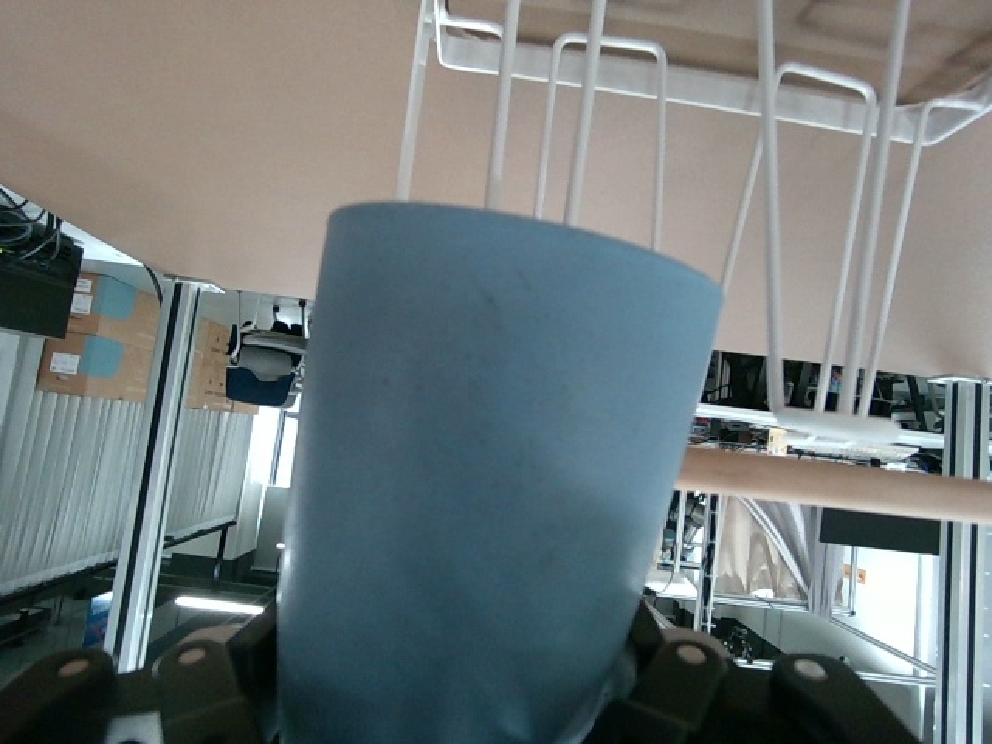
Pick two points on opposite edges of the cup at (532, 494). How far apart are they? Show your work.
True size ≈ 7.0 cm
Opposite edges: (295, 465), (665, 511)
Size in pixels = √((665 - 295)² + (511 - 465)²) = 373 px
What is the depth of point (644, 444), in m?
0.10
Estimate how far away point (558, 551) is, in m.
0.10
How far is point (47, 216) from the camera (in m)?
0.65
